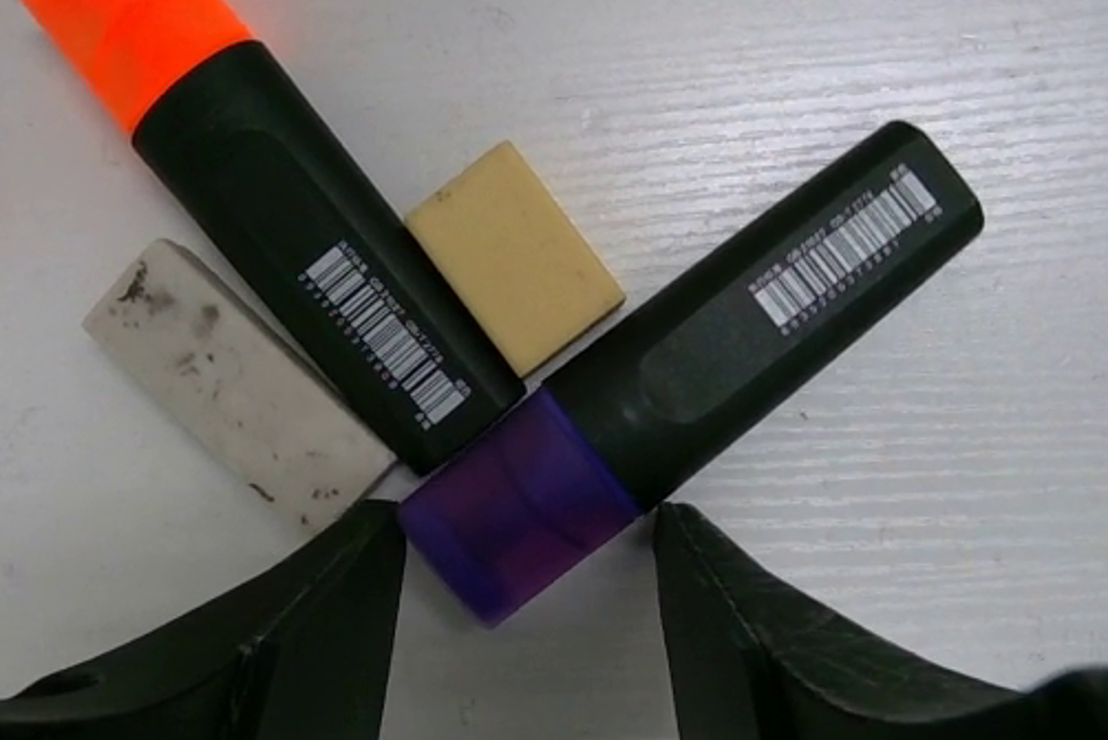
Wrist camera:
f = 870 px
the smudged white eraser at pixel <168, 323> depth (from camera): 14.0 centimetres
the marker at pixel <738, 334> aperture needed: 2.5 centimetres
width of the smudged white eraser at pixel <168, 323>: 2.1 centimetres
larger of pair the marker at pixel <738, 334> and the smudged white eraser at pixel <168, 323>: the marker
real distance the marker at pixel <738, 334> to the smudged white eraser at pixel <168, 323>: 9.2 centimetres
